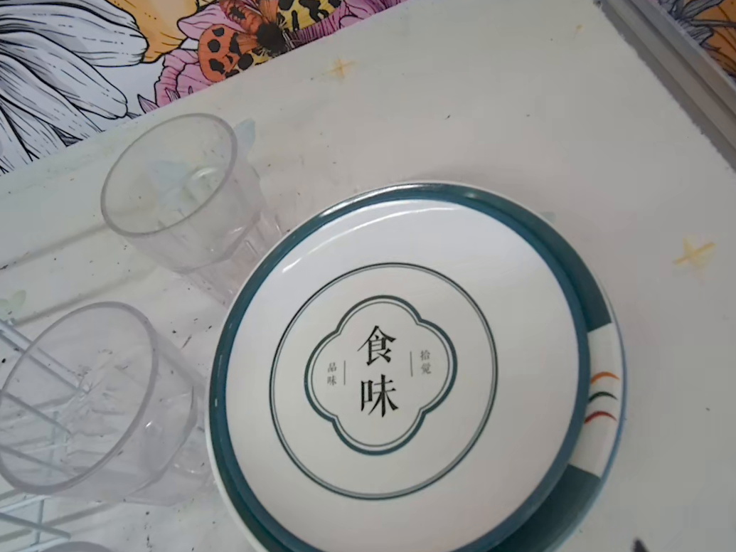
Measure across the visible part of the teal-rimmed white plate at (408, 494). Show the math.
Actual size ≈ 19.4 cm
Edges: (212, 383), (622, 406)
Size in pixels = √((622 - 212)² + (406 - 383)²) = 411 px
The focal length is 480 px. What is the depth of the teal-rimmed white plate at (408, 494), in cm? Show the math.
Distance from the camera = focal length × actual size / size in pixels = 480 × 19.4 / 411 = 22.7 cm
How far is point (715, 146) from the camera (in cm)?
28.8
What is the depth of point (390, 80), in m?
0.390
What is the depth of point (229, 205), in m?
0.257
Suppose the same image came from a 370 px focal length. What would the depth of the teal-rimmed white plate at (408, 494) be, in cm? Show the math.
Distance from the camera = focal length × actual size / size in pixels = 370 × 19.4 / 411 = 17.5 cm
